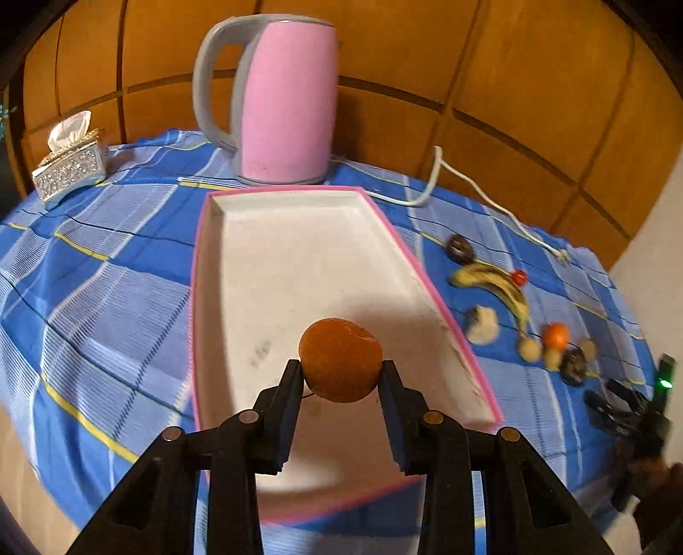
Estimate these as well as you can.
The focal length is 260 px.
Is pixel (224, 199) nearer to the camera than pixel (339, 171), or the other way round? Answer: pixel (224, 199)
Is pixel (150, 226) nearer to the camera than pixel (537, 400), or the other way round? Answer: pixel (537, 400)
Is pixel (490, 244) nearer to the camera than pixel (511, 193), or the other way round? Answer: pixel (490, 244)
